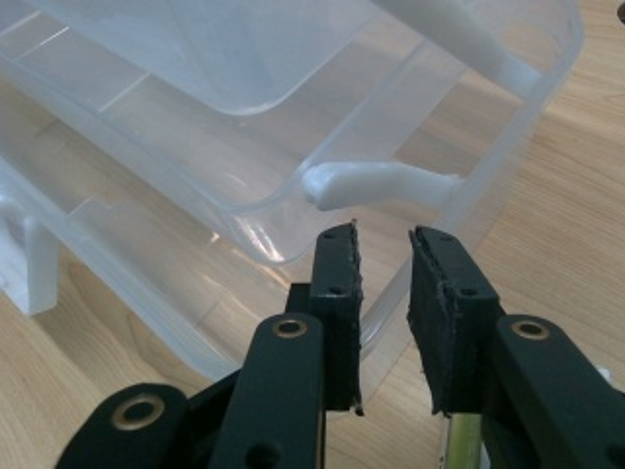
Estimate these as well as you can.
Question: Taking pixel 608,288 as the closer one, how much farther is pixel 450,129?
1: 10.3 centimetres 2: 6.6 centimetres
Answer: 2: 6.6 centimetres

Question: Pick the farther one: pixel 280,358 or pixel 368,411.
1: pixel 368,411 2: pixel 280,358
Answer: 1: pixel 368,411

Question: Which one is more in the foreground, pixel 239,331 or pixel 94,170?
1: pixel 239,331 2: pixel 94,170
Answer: 1: pixel 239,331

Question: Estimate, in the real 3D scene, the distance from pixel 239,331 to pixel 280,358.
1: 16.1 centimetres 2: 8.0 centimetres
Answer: 1: 16.1 centimetres

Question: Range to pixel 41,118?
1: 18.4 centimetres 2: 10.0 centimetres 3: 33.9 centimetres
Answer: 3: 33.9 centimetres

